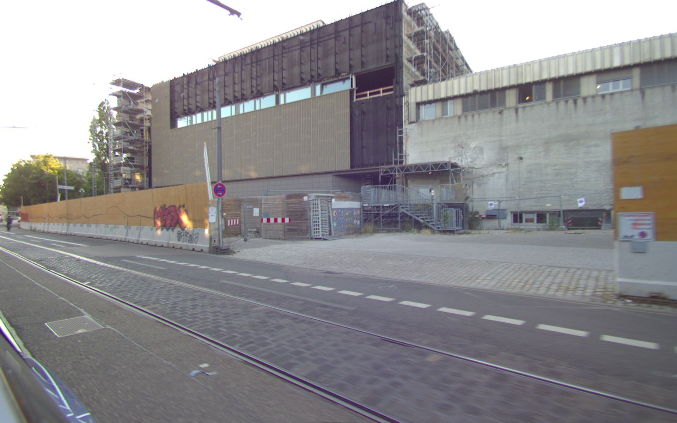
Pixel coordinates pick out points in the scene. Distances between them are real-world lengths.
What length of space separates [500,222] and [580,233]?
8.35 metres

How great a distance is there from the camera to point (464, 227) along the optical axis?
21.4m

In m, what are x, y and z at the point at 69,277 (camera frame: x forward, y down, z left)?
(9.00, 1.67, 6.76)

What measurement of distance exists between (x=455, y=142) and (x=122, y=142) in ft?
141

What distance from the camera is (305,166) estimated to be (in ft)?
115

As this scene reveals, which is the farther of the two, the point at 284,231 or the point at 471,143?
the point at 471,143

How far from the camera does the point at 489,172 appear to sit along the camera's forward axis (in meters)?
26.5

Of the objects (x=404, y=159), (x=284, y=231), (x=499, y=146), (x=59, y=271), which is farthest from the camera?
(x=404, y=159)

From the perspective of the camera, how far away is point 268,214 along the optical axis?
20.9 metres

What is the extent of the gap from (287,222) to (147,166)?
41848 millimetres

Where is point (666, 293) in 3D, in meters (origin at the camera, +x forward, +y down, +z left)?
(6.07, 1.39, -5.75)

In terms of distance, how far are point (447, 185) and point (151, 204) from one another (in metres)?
21.1

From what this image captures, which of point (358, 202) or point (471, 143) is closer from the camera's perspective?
point (358, 202)

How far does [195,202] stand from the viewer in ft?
52.0

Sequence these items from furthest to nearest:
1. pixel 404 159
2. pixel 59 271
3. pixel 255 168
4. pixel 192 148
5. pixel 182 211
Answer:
1. pixel 192 148
2. pixel 255 168
3. pixel 404 159
4. pixel 182 211
5. pixel 59 271

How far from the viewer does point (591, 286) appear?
23.7ft

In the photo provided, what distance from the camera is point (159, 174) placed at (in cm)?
4834

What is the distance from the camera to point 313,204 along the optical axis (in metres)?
19.5

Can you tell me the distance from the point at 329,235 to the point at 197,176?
29485mm

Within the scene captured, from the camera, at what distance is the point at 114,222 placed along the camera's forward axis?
23.2 meters

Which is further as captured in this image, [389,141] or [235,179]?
[235,179]

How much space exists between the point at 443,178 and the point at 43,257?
25203 millimetres

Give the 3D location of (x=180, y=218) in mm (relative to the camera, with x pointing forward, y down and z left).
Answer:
(16918, 377, 7335)
